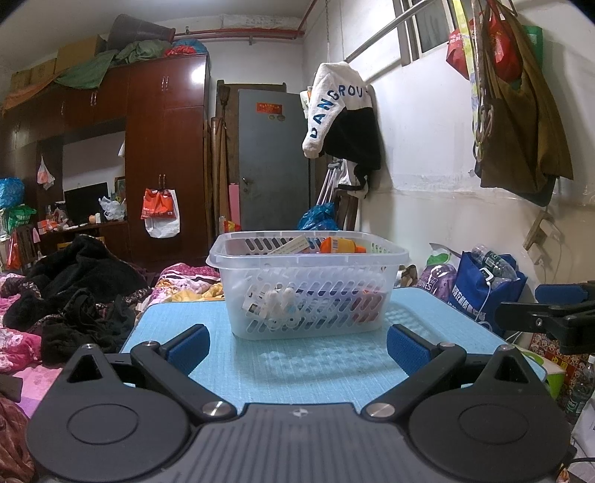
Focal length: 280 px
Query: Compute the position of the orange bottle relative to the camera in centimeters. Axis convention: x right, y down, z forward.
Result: (5.8, -3.2, 47.9)
